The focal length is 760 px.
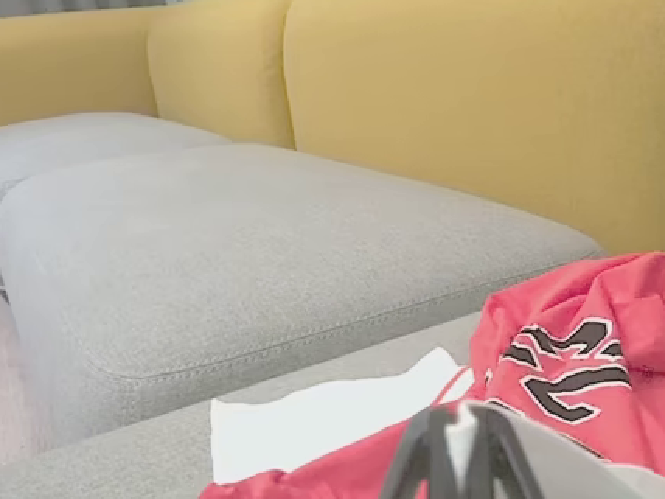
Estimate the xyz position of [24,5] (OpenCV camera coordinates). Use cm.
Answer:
(-119.1, -94.3, 338.3)

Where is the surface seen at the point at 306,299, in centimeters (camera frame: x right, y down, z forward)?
(-2.0, 4.5, 68.8)

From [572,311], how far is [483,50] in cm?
70.4

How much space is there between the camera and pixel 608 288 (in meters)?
0.407

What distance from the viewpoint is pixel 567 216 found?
91.7cm

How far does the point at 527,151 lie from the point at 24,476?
75.0 cm

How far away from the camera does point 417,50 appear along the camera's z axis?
120.1 centimetres

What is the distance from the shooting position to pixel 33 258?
102.2 centimetres

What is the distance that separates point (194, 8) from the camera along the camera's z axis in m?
2.236

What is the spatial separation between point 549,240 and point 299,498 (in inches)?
22.93

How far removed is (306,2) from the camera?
5.221ft

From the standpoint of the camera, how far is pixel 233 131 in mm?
2037

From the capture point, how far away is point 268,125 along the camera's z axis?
5.914 feet

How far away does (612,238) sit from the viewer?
84.9cm

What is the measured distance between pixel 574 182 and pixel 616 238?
9.4 centimetres

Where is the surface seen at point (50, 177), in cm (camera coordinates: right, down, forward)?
(-47.7, -11.6, 143.3)

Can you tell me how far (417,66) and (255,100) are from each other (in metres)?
0.694
